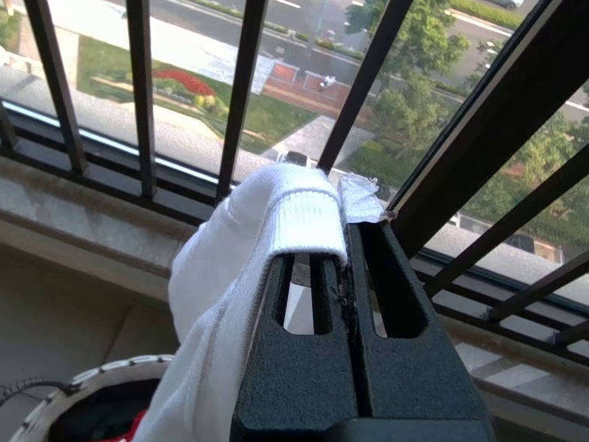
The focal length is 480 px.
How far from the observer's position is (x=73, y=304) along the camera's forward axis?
1.09 meters

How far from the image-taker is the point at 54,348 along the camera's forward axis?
104.1cm

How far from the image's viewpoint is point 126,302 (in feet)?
3.61

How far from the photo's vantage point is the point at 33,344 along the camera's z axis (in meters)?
1.03

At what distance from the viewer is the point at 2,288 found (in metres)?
1.07

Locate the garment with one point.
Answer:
[229, 286]

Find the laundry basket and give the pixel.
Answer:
(65,390)
